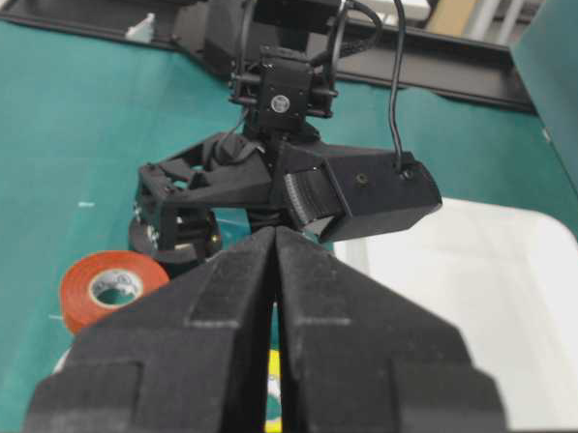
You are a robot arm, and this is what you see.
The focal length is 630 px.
Tell me the distance from the camera to the spot at pixel <133, 183>. Use centimetres. Round it. Return JSON.
=> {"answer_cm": 56}
Is the spot at pixel <447, 414> or the spot at pixel <433, 195> the nearer one? Return JSON.
=> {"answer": "spot at pixel <447, 414>"}
Give me the range from the camera to the spot at pixel <175, 418>. Use centimetres. Round it. Return JSON.
=> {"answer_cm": 7}
I need to know if the spot at pixel <130, 1> is closer than 170 centimetres to the camera. Return JSON.
=> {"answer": true}
What is the depth value of the spot at pixel <81, 207>? Use centimetres. Round it. Return JSON.
=> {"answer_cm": 52}
how far away is the spot at pixel <499, 32> from the camera in this shot
Use centimetres. Round it. Return JSON.
=> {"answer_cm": 262}
